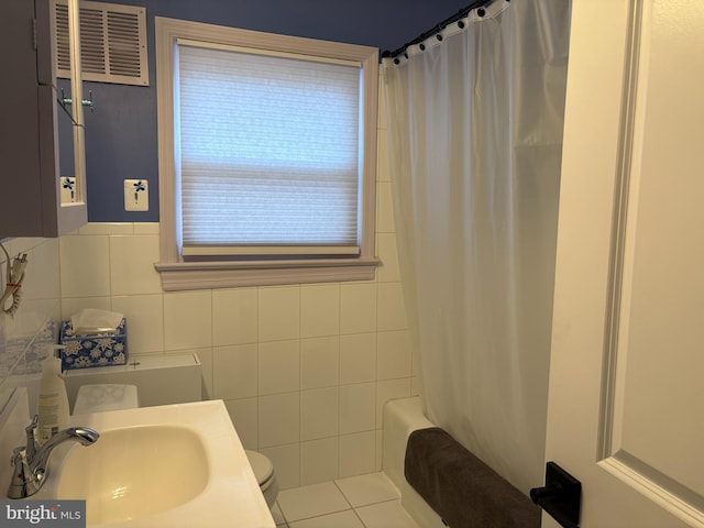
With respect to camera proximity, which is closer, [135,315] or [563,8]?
[563,8]

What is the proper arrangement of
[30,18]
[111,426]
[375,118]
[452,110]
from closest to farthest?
[30,18] < [111,426] < [452,110] < [375,118]

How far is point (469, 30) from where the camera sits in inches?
76.7

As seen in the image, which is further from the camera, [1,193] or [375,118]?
[375,118]

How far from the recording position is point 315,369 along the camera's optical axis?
8.23 feet

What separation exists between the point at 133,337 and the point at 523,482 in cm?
162

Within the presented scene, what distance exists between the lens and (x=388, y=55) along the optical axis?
96.2 inches

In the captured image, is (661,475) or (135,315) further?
(135,315)

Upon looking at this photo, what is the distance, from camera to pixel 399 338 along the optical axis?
105 inches

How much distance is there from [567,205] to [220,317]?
175 cm

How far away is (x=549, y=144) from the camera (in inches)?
63.7

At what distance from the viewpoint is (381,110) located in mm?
2504

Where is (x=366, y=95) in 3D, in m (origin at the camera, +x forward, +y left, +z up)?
(2.45, -0.07, 0.79)

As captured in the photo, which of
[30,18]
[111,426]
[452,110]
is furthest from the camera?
[452,110]

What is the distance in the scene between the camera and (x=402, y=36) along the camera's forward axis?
2.51 meters

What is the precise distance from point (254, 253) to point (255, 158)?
417 millimetres

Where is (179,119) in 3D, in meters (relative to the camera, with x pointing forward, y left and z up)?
(2.18, 0.72, 0.60)

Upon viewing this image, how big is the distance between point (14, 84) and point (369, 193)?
1942 millimetres

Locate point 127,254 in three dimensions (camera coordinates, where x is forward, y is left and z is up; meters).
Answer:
(2.15, 0.93, 0.04)

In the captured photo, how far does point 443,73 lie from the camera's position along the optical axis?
7.01 ft

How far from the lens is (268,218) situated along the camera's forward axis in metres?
2.35

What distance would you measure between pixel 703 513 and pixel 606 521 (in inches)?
6.8

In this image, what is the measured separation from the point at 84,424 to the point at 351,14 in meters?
2.00
